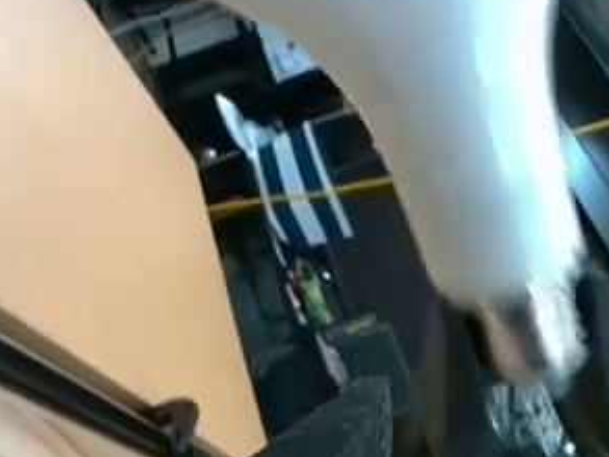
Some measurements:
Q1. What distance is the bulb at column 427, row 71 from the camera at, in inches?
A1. 4.6 in

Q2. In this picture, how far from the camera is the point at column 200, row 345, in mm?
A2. 1008 mm

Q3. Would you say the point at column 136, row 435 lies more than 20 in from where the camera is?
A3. Yes

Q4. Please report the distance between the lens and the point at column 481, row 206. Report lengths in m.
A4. 0.121 m

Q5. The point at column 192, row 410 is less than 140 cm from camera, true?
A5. Yes

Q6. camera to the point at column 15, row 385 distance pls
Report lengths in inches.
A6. 20.7 in

